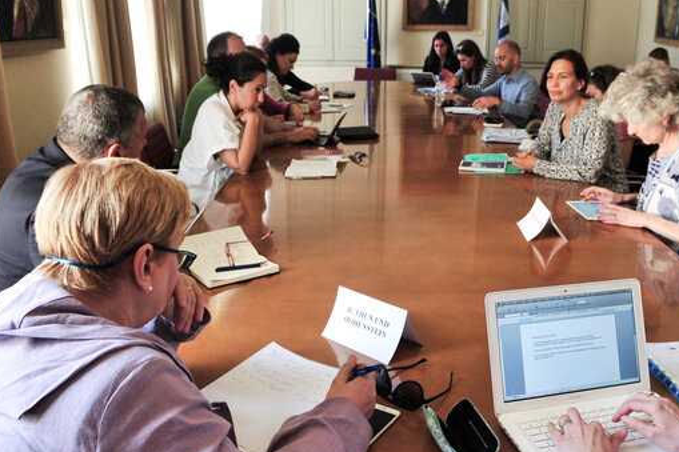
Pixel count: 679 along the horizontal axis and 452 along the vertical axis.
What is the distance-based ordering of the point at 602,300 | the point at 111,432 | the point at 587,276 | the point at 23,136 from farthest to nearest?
the point at 23,136 > the point at 587,276 > the point at 602,300 > the point at 111,432

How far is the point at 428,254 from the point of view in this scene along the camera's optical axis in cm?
213

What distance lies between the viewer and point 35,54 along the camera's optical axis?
4.12 meters

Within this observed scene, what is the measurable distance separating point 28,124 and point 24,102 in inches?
5.1

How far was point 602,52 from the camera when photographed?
848 centimetres

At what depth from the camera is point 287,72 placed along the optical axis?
6245mm

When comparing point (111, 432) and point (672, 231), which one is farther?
point (672, 231)

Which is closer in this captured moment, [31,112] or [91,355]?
[91,355]

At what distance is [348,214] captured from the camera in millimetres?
2586

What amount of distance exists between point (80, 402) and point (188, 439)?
5.4 inches

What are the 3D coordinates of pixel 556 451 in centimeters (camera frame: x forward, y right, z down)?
(115, 36, 38)

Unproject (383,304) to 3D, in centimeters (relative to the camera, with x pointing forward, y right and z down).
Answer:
(152, 10, 17)

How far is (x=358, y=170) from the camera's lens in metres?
3.32

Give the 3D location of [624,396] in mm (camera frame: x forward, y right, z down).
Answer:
(1273, 534, 320)

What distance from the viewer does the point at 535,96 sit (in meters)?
5.49

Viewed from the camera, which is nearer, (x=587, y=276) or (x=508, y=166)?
(x=587, y=276)

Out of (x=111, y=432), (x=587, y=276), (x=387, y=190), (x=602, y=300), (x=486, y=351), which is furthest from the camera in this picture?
(x=387, y=190)

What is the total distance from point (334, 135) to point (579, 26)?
575cm

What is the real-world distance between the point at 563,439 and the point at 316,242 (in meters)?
1.26

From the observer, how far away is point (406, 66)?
29.7ft

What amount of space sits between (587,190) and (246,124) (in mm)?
1594

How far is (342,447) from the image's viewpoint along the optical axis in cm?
113

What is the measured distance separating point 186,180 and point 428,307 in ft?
6.60
